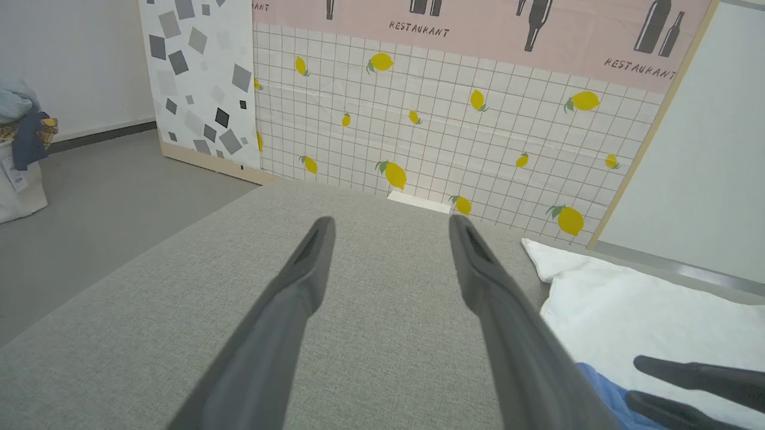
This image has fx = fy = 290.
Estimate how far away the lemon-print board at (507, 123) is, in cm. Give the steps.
True size ≈ 130.1 cm
Edge pixels: (256, 123), (651, 123)
Apparent size = 651 − 256 = 395 px
Distance = focal length × true size / apparent size = 290 × 130.1 / 395 = 95.5 cm
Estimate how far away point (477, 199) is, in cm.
102.2
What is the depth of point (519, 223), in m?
1.009
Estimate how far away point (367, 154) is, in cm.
108.4
